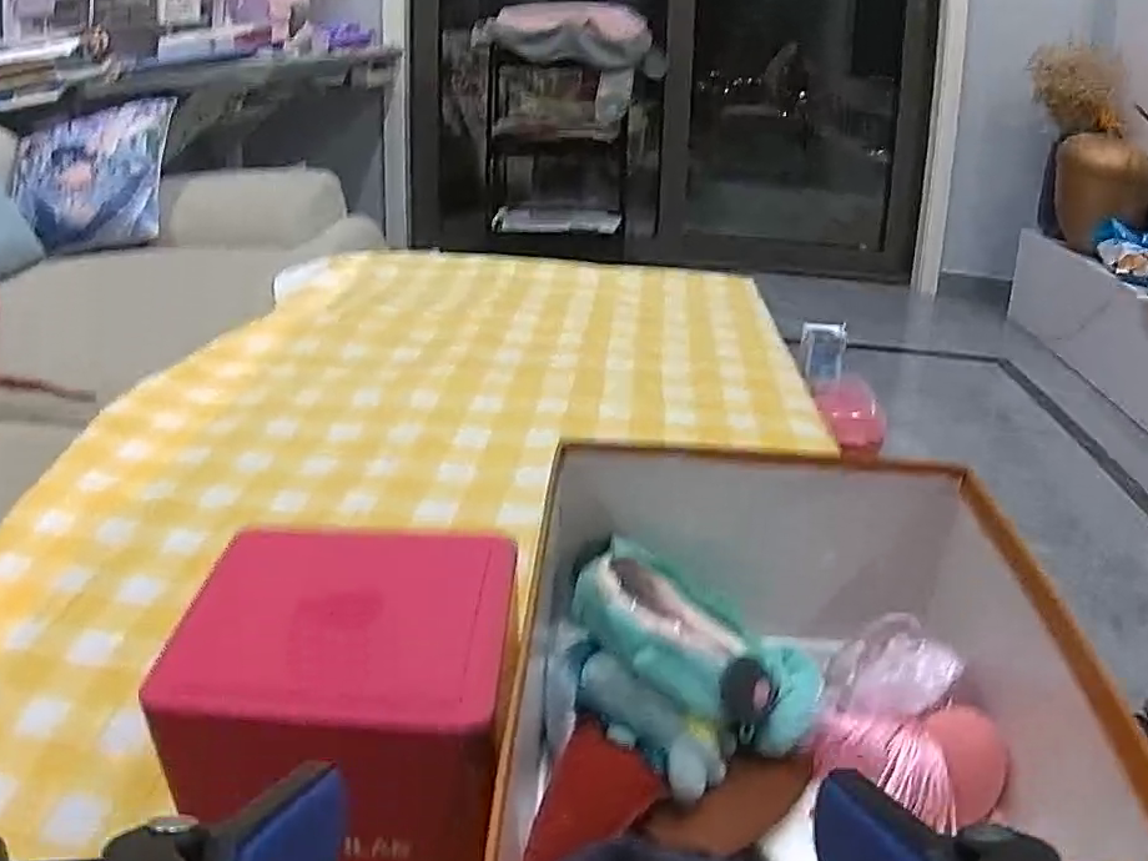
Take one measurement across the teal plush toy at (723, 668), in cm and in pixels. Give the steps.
True size ≈ 12.5 cm
Edge pixels: (579, 574), (812, 727)
Size in pixels = √((812 − 579)² + (727 − 574)²) = 279 px
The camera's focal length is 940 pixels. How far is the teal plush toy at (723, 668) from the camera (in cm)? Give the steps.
Depth = focal length × true size / size in pixels = 940 × 12.5 / 279 = 42.1 cm
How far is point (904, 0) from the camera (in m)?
2.508
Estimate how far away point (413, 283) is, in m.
1.126
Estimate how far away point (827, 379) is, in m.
1.445
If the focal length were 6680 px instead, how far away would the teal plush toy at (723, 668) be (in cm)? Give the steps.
Depth = focal length × true size / size in pixels = 6680 × 12.5 / 279 = 299.3 cm
